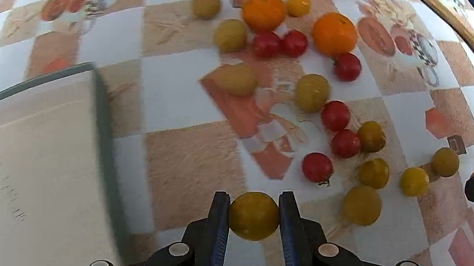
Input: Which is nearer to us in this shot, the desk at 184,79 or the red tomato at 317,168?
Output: red tomato
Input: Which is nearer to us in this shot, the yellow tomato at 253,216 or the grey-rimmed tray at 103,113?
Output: yellow tomato
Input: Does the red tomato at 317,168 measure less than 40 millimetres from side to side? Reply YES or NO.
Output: YES
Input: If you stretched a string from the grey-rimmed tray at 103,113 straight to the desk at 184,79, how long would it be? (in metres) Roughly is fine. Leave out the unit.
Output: 0.07
